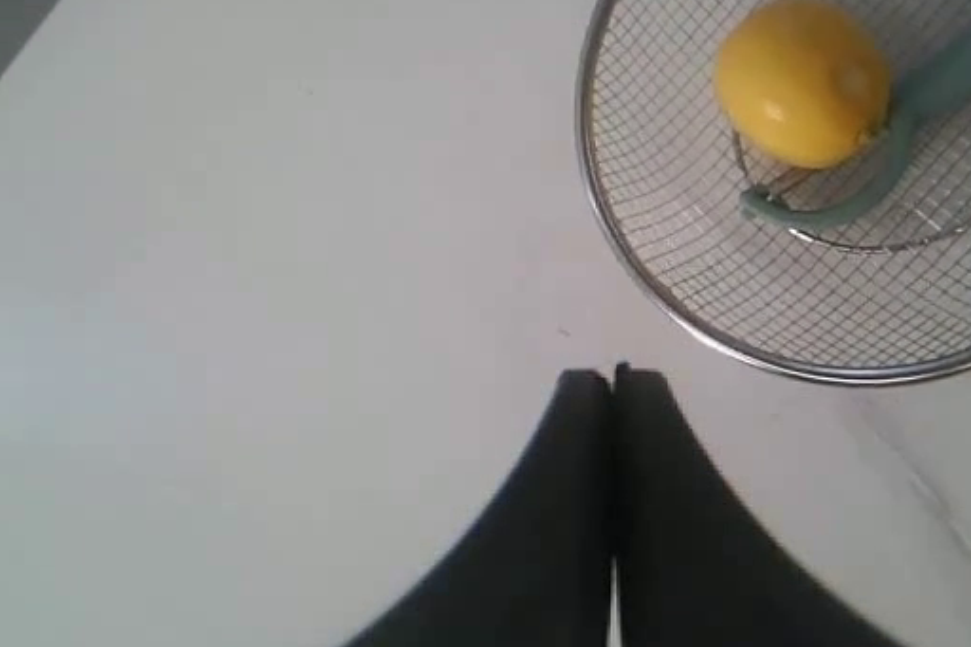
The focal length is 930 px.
| the lemon @ column 801, row 71 width | 59 mm. |
